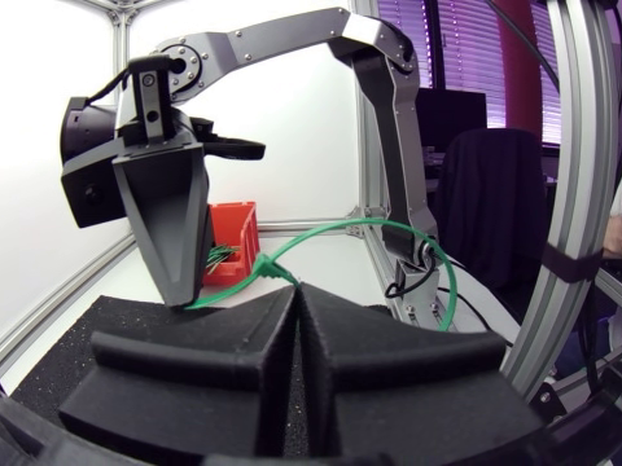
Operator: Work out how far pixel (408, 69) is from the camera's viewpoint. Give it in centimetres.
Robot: 28.7 centimetres
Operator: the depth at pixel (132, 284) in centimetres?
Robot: 59.4 centimetres
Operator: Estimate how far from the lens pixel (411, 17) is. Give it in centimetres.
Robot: 195.9 centimetres
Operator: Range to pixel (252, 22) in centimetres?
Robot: 63.8 centimetres
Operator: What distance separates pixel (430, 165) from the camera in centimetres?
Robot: 166.7 centimetres
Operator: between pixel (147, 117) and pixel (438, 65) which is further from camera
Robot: pixel (438, 65)
